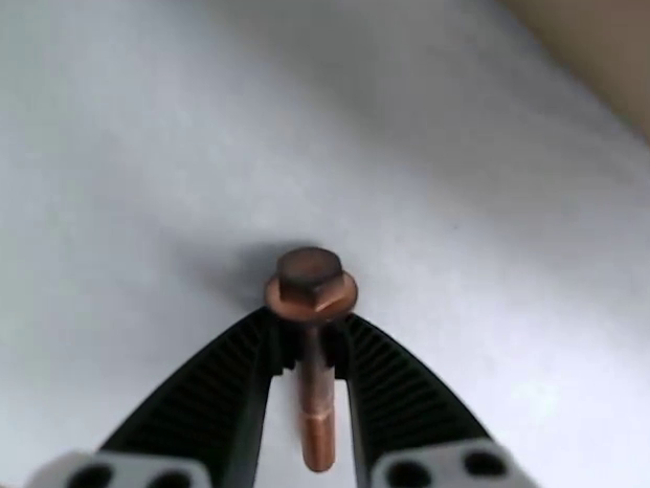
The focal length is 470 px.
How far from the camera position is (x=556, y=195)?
10.4 centimetres

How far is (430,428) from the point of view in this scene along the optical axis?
0.085 meters

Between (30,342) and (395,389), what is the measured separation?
0.109 m

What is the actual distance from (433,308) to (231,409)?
57 mm

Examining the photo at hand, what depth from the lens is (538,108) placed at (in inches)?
3.77

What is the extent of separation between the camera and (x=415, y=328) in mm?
124

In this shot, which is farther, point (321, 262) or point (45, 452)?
point (45, 452)

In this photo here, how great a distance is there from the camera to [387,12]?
0.090 meters

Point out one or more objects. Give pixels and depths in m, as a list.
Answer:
- bolt (312,287): 0.107 m

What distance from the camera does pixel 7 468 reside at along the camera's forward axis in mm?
169

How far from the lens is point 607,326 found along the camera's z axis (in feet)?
0.388

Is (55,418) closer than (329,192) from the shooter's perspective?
No

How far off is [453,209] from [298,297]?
0.041 metres

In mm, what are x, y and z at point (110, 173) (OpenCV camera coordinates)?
(-50, -17, 111)

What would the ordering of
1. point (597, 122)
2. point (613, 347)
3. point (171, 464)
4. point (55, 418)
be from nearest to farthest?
point (171, 464) → point (597, 122) → point (613, 347) → point (55, 418)

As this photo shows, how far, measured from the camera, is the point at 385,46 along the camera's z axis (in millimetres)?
93

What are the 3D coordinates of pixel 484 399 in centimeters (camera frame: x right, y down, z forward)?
(4.5, 4.4, 13.3)

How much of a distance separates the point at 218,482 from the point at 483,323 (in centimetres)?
7.6
